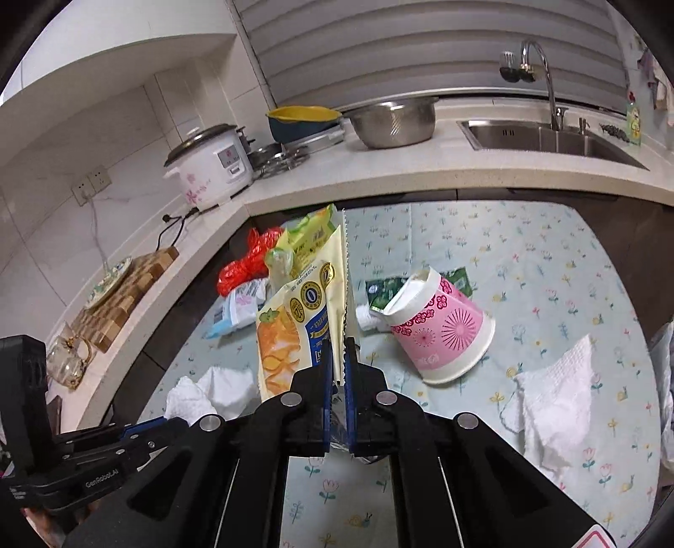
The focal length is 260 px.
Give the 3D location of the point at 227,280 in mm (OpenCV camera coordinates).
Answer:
(-195, -6, 431)

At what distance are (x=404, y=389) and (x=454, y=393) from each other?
0.049 meters

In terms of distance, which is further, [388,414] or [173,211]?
[173,211]

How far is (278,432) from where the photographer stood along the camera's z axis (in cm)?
6.5

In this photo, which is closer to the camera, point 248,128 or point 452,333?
point 452,333

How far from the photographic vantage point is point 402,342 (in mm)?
219

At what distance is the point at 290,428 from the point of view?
0.072 metres

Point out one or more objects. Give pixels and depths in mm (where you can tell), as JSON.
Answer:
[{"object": "speckled counter", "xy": [421, 173], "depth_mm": 444}, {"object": "rice cooker", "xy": [207, 168], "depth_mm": 609}, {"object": "steel sink", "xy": [543, 139]}, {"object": "steel colander", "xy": [391, 122], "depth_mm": 552}]

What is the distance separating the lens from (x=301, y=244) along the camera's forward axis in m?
0.369

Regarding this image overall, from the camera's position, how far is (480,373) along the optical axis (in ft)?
0.701

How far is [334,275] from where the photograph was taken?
134 mm

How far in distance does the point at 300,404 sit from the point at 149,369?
0.482 metres

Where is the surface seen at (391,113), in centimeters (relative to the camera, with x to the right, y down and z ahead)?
(12.8, -41.4, 53.3)

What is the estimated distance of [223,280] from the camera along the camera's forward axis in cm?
42.9

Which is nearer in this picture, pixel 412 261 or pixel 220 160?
pixel 412 261

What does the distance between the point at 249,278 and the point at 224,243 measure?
0.179 metres

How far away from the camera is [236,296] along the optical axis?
1.201 feet

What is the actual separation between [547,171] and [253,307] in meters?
0.565
